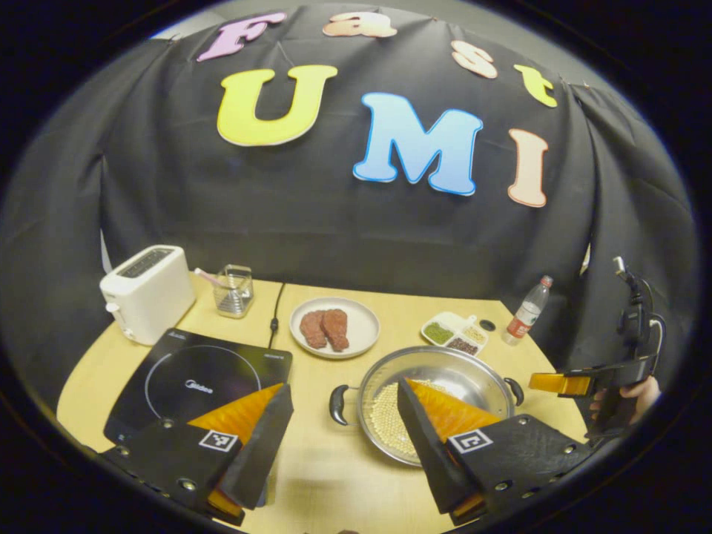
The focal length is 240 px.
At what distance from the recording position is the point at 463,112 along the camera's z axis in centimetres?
52.9

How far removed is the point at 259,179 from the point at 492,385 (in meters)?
0.824

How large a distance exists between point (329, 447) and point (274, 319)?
36.5 cm

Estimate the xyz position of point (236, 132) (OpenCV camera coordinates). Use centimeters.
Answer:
(-34.2, -45.1, 52.0)

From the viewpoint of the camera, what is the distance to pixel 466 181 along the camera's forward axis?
2.099ft

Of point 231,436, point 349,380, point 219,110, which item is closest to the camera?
point 231,436

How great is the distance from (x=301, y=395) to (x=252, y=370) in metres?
0.106

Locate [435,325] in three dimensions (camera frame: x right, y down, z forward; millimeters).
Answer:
(223, 182, 614)

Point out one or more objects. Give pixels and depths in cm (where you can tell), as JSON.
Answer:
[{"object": "white toaster", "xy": [147, 288], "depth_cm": 35.2}, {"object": "plate", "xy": [363, 327], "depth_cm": 58.7}, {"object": "wire cup", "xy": [233, 291]}, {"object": "steel pot", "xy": [458, 366], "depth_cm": 42.2}, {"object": "black induction cooktop", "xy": [199, 374], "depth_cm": 31.1}]

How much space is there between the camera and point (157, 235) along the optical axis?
0.629m

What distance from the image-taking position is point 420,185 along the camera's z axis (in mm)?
649

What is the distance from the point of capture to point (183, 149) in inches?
20.20

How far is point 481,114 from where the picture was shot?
20.77 inches

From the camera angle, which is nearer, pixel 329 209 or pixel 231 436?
pixel 231 436

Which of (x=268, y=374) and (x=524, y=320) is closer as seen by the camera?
(x=268, y=374)

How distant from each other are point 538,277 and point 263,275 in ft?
3.650

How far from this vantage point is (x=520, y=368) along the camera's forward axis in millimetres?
475

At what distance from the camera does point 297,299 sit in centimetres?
67.5
